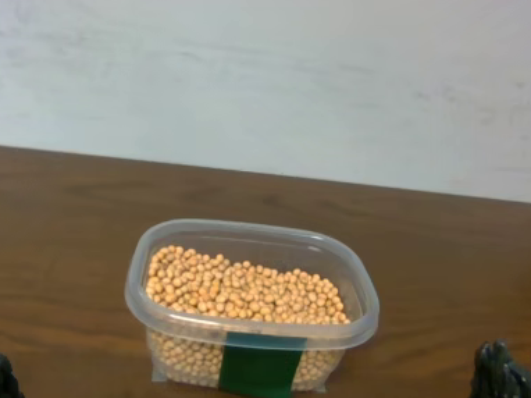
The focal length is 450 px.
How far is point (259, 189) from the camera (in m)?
0.571
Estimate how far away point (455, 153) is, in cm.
61.4
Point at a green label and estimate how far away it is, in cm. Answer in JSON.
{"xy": [257, 373], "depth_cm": 27.6}
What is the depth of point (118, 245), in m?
0.428
